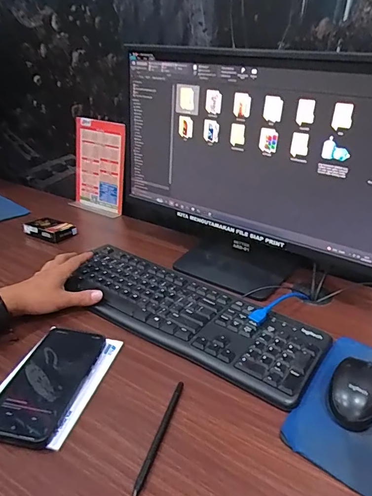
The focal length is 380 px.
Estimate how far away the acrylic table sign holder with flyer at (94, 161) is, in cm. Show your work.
Opposite edges: (101, 120), (95, 212)
Physical size ~ 22.4 cm
Size in pixels = sqrt((101 - 95)**2 + (212 - 120)**2) = 92 px
Depth = focal length * physical size / size in pixels = 380 * 22.4 / 92 = 92.5 cm
